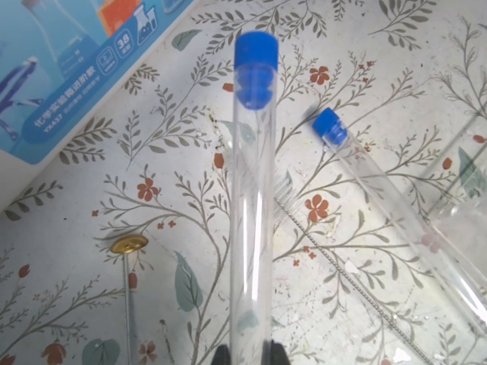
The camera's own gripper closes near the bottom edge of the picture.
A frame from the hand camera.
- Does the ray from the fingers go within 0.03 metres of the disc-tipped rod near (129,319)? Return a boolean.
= false
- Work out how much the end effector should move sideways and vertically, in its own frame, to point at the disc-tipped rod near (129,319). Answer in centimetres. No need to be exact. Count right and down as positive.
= (-7, 3)
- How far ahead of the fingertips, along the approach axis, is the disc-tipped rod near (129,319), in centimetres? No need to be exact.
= 5
